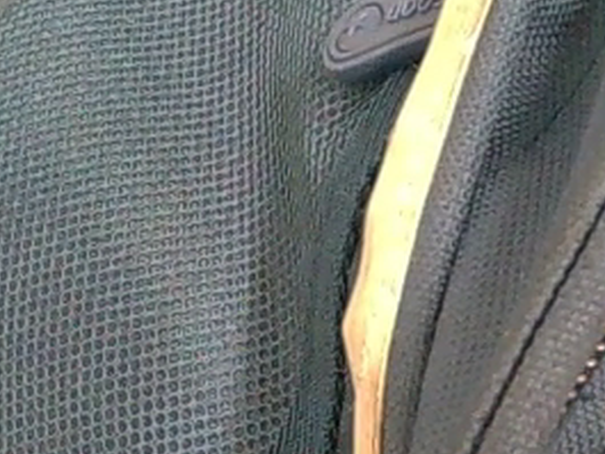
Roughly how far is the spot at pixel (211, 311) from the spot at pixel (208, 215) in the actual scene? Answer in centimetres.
Looks like 1.7cm.
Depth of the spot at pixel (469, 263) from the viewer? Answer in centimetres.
Maybe 10.2cm.
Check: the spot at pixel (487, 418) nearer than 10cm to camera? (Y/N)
Y
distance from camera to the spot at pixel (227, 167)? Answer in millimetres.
Somewhere near 146mm.
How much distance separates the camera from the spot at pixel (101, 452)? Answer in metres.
About 0.126m.
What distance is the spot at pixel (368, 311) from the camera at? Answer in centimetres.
That's 10.6cm.
